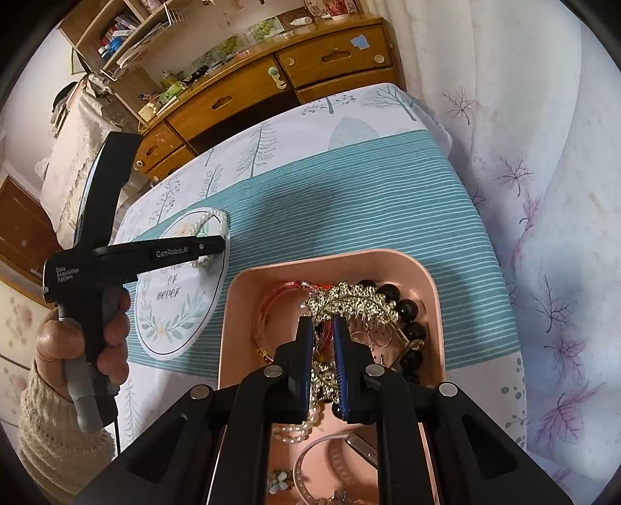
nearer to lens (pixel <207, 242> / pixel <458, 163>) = Pixel <207, 242>
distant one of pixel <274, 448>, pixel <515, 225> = Pixel <515, 225>
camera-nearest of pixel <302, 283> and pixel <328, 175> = Pixel <302, 283>
